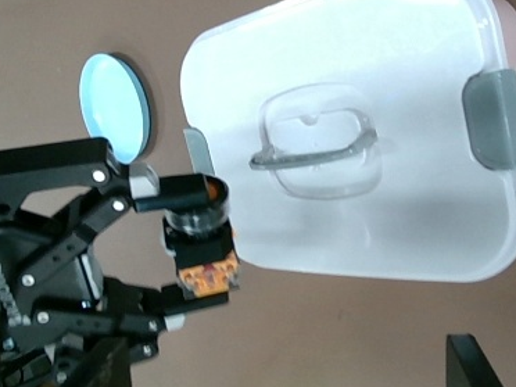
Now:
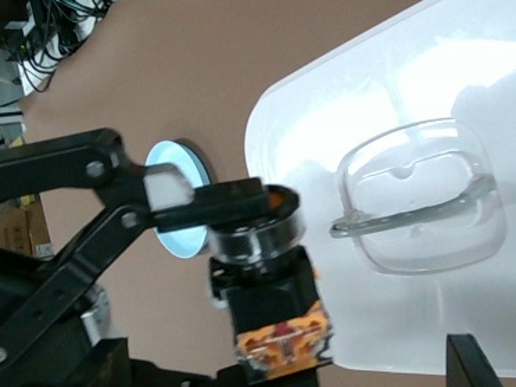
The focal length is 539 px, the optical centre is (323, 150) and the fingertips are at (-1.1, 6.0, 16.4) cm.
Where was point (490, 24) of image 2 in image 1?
[380, 15]
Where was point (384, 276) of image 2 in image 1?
[292, 199]
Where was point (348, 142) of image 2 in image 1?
[268, 88]
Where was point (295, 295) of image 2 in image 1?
[219, 248]
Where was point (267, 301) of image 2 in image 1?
[200, 252]
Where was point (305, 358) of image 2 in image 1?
[222, 285]
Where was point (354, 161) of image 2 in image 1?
[272, 106]
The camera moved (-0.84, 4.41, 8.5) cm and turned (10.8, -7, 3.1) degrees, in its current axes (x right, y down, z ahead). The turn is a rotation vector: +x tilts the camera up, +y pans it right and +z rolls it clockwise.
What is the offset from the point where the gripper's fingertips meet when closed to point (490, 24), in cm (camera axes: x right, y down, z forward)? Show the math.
Match in image 1: (380, 15)
Lens distortion: small
Without the rotation = (380, 15) rotated by (-10.8, 7, -3.1) degrees = (441, 113)
Disparity in y = 113 − 24 = 89 px
Pixels from centre = 113 − 150 = -37 px
Depth = (focal length × move down − pixels from centre × move ahead) / disparity = (539 × 4.41 − (-37) × 8.5) / 89 = (2376.99 − (-314.5)) / 89 = 2691.49 / 89 = 30.2 cm
Right of the camera = (x − centre x) × depth / focal length = (490 − 323) × 30.2 / 539 = 9.4 cm
Down from the camera = (y − centre y) × depth / focal length = (24 − 150) × 30.2 / 539 = -7.1 cm
From the fingertips = (right, down, depth) − fingertips = (9.4, -7.1, 30.2) − (-1.1, 6.0, 16.4) = (10.5, -13.1, 13.8) cm
Between the fingers? no
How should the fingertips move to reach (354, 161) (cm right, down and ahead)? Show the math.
Match in image 1: (272, 106)
Lens distortion: small
Without the rotation = (272, 106) rotated by (-10.8, 7, -3.1) degrees = (339, 209)
Disparity in y = 209 − 161 = 48 px
Pixels from centre = 209 − 150 = 59 px
Depth = (focal length × move down − pixels from centre × move ahead) / disparity = (539 × 4.41 − 59 × 8.5) / 48 = (2376.99 − 501.5) / 48 = 1875.49 / 48 = 39.1 cm
Right of the camera = (x − centre x) × depth / focal length = (354 − 323) × 39.1 / 539 = 2.2 cm
Down from the camera = (y − centre y) × depth / focal length = (161 − 150) × 39.1 / 539 = 0.8 cm
From the fingertips = (right, down, depth) − fingertips = (2.2, 0.8, 39.1) − (-1.1, 6.0, 16.4) = (3.3, -5.2, 22.7) cm
Between the fingers? no
